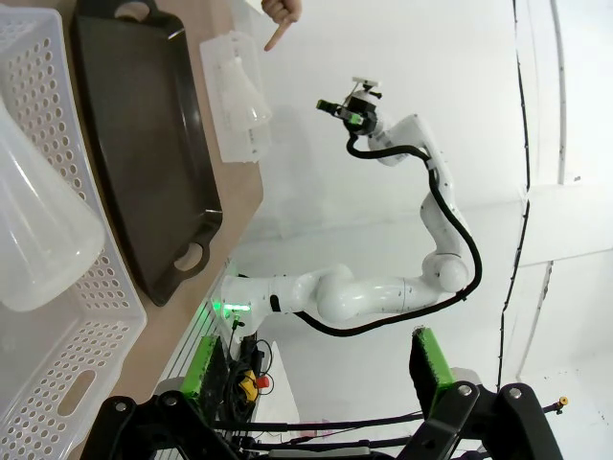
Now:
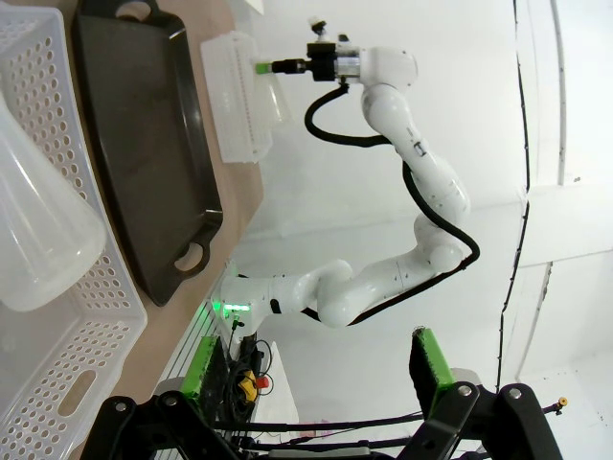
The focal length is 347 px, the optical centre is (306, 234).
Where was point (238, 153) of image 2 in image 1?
[238, 153]
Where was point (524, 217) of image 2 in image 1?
[524, 216]
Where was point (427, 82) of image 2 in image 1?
[427, 82]
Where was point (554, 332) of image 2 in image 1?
[554, 331]
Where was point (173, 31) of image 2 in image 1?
[172, 31]
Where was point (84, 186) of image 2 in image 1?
[83, 186]
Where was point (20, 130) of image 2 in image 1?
[19, 131]
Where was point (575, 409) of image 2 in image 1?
[575, 408]
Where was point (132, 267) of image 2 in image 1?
[132, 268]
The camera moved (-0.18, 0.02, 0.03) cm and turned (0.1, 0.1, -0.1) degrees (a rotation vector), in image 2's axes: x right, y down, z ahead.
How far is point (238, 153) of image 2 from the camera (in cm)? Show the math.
In image 1: (238, 153)
Lens distortion: small
Without the rotation = (238, 153) rotated by (-0.1, -0.1, 0.1) degrees = (238, 153)
Disparity in x = 238 − 238 = 0 px, too small to triangulate
Depth by eye ≈ 73.5 cm
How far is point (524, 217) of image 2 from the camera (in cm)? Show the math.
In image 1: (524, 216)
Lens distortion: too large to triangulate
Depth by eye ≈ 162.0 cm
